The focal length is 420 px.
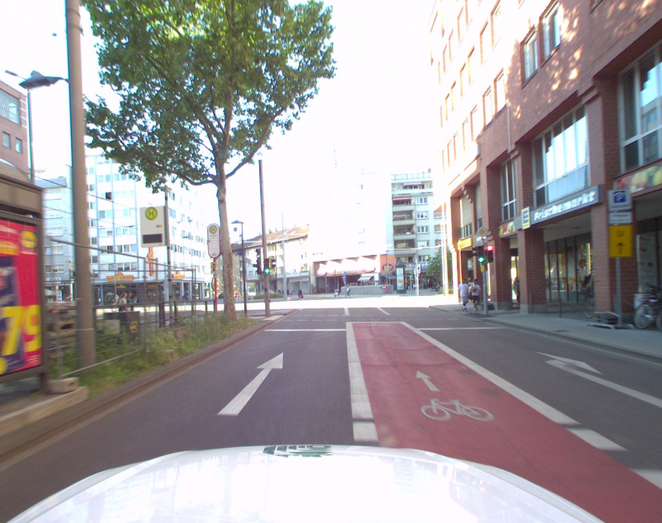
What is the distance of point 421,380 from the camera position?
6.80 meters

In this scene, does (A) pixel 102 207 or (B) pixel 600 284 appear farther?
(A) pixel 102 207

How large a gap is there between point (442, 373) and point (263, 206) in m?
16.5

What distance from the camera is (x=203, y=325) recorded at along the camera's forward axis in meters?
11.8

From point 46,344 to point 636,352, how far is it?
10.6m

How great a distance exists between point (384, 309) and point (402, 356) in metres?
17.8

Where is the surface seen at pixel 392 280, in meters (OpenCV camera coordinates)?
(11.13, 3.73, 80.03)

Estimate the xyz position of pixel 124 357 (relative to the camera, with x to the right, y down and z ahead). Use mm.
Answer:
(-3864, 1757, 7289)

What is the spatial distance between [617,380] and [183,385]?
681cm

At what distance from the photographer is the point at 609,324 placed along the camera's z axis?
40.9ft

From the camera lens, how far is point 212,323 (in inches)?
478

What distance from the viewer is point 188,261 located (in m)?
71.1

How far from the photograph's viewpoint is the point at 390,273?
261 ft

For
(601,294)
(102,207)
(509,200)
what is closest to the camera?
(601,294)

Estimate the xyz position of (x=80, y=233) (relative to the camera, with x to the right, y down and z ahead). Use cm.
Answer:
(-396, -44, 622)

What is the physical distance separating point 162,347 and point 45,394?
10.9 ft

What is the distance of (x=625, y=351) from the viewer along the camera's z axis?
30.5 ft

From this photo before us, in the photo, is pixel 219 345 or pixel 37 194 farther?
pixel 219 345

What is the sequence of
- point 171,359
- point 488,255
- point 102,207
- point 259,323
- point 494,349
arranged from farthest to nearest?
point 102,207 → point 488,255 → point 259,323 → point 494,349 → point 171,359

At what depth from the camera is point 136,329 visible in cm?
832

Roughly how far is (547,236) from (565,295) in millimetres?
3742

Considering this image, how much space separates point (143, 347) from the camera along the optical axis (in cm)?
760

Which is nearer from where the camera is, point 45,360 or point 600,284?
point 45,360
